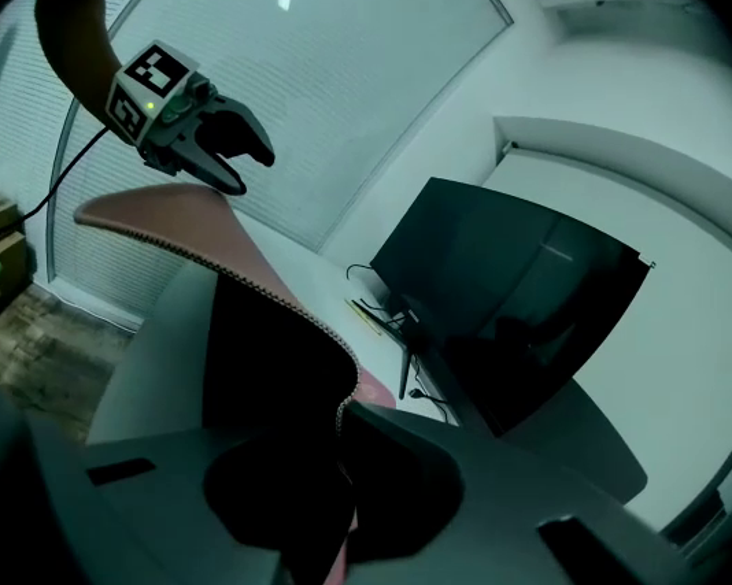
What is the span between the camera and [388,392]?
356 mm

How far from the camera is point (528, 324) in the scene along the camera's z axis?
1.015ft

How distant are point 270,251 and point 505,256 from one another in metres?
0.561

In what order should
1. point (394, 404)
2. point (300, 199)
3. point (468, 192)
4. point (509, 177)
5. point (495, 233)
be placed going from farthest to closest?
point (509, 177) > point (300, 199) > point (468, 192) > point (495, 233) > point (394, 404)

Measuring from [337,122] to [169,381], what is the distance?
79.9 cm

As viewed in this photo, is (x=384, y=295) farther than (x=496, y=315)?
Yes

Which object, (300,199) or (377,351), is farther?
(300,199)

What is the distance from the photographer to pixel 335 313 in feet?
1.611

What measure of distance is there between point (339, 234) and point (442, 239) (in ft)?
1.388

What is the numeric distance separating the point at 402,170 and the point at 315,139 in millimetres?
346

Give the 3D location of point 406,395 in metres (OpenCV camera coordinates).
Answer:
(0.086, 0.208, 0.395)

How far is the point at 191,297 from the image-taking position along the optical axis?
0.233m

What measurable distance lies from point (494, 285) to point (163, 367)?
51.8 cm

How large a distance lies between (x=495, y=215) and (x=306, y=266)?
1.716 ft

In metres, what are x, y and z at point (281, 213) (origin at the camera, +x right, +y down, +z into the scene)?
(-0.295, -0.288, 0.682)

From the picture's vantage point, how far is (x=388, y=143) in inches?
26.87

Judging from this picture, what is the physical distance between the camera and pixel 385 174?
0.743 meters

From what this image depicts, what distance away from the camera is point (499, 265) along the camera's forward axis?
15.20 inches

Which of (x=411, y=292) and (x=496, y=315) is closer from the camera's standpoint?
(x=496, y=315)

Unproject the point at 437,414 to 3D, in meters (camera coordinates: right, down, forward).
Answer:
(0.164, 0.266, 0.408)

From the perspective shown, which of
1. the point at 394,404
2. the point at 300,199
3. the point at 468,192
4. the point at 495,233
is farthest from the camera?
the point at 300,199

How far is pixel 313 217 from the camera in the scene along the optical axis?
73.5 centimetres

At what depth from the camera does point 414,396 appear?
404 mm
